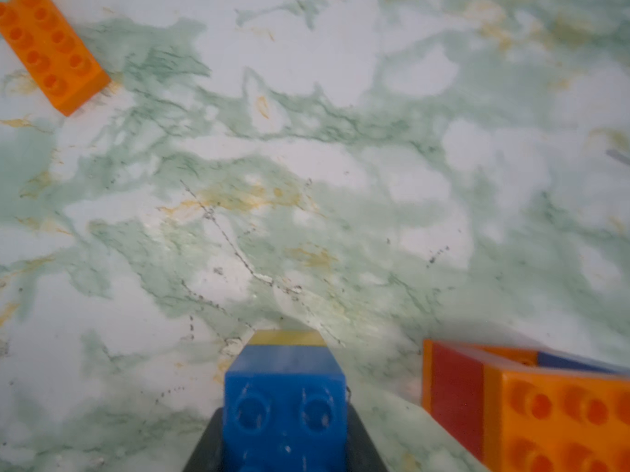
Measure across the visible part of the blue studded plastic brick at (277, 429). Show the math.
Real span: about 3.1 cm
Endpoints: (223, 429), (346, 430)
Span in pixels = sqrt((346 - 223)^2 + (430 - 429)^2) = 123 px
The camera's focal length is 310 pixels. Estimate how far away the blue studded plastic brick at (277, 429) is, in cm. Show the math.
Depth = focal length * real span / span in pixels = 310 * 3.1 / 123 = 7.8 cm
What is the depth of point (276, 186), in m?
0.165
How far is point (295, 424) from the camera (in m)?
0.077
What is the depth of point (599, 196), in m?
0.162
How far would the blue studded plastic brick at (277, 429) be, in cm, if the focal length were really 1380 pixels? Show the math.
Depth = focal length * real span / span in pixels = 1380 * 3.1 / 123 = 34.8 cm
